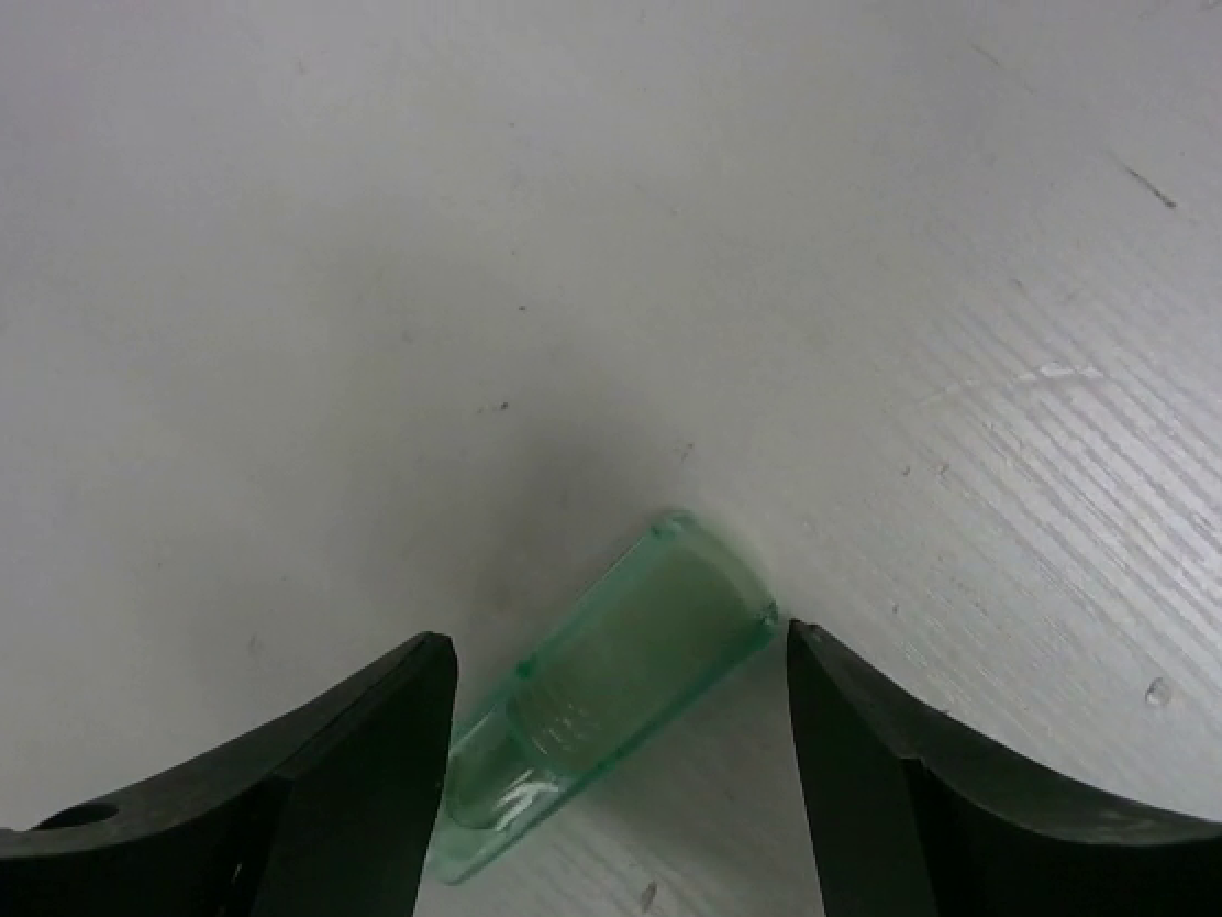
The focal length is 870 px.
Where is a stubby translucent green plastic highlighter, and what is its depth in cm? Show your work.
Location: (603, 693)
Opposite edges: (526, 655), (626, 755)
Apparent size = √((626 - 526)² + (755 - 655)²) = 141 px
True size ≈ 2.4 cm
Depth = focal length · true size / apparent size = 870 · 2.4 / 141 = 14.8 cm
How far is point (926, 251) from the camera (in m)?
0.140
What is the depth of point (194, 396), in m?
0.165
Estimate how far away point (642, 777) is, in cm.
15.4
